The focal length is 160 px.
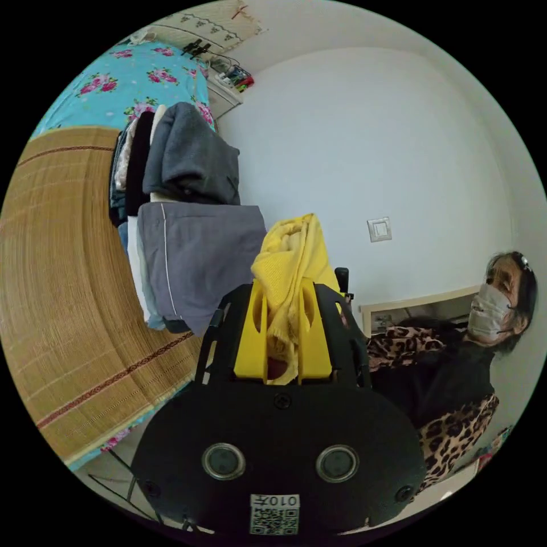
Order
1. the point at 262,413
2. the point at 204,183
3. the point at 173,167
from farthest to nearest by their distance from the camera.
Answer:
the point at 204,183 → the point at 173,167 → the point at 262,413

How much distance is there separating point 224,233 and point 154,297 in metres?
0.216

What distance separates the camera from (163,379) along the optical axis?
1.160 feet

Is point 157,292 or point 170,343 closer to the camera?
point 157,292

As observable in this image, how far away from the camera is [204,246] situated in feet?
1.072

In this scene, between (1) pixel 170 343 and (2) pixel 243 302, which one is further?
(1) pixel 170 343

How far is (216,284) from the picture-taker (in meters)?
0.345

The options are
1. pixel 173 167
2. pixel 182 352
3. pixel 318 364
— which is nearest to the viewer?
pixel 318 364

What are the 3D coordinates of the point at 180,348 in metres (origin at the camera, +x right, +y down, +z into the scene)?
(-0.302, 0.224, 0.437)

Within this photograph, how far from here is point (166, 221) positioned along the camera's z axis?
253 mm

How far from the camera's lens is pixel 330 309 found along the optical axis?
0.091 meters

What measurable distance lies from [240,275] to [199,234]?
0.477ft

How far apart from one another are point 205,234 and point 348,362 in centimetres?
35.3

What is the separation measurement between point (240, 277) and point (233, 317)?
327 mm

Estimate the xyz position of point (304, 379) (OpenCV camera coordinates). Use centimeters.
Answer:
(1.3, 4.3, 6.1)

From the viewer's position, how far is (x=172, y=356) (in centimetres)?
40.4

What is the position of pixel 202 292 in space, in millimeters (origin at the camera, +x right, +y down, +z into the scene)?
(-153, 27, 319)

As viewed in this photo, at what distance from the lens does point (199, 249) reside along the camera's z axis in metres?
0.316

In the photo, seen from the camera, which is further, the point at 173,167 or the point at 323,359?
the point at 173,167

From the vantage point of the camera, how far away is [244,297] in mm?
99

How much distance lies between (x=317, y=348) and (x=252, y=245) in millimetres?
412

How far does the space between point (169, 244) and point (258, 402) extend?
1.017 feet

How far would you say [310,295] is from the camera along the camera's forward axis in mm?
100
